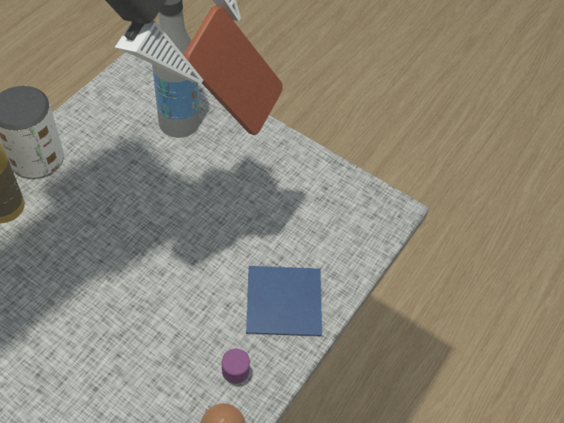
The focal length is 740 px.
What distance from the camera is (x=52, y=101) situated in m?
1.877

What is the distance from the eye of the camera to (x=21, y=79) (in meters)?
1.911

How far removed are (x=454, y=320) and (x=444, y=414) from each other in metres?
0.215

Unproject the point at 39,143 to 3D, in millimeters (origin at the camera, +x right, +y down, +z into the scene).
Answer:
(-313, -88, 956)

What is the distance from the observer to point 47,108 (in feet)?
3.088

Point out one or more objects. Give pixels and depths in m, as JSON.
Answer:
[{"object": "cylinder", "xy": [235, 366], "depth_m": 0.849}, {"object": "bottle", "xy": [171, 86], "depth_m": 0.977}, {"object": "tile", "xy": [284, 301], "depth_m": 0.927}, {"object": "can", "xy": [28, 131], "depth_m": 0.929}]

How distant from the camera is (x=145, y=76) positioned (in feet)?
3.694

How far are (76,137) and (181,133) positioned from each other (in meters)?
0.149

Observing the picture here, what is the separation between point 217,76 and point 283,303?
12.76 inches

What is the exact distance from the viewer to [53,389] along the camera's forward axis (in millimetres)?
851

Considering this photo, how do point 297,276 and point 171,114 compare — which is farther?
point 171,114

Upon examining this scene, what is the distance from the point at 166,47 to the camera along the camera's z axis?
2.151ft

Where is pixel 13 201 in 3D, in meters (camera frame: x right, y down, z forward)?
(-0.344, -0.012, 0.950)

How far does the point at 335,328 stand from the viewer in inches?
36.08

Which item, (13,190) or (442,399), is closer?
(13,190)

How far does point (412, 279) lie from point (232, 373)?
88.8 cm

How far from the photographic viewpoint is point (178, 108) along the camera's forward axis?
1.014 m

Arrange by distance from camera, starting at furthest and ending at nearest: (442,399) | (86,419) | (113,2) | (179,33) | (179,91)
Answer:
1. (442,399)
2. (179,91)
3. (179,33)
4. (86,419)
5. (113,2)
